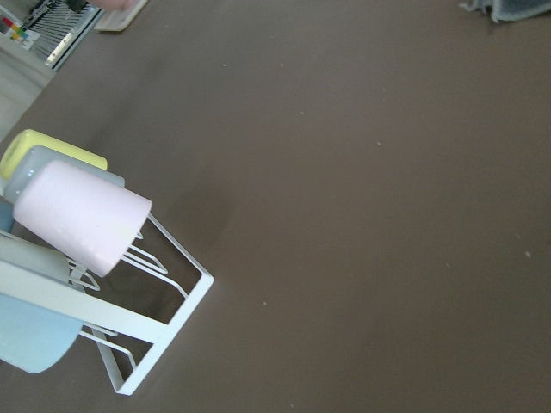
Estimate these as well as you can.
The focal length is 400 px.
**the depth at the point at (431, 133) in centimeters? A rough figure will do.**
Maybe 29 centimeters.

**the depth at the point at (371, 378) in centimeters? A rough figure will do.**
Maybe 24 centimeters.

**the depth at the point at (33, 301) in centimeters? A rough figure will do.**
Maybe 29 centimeters.

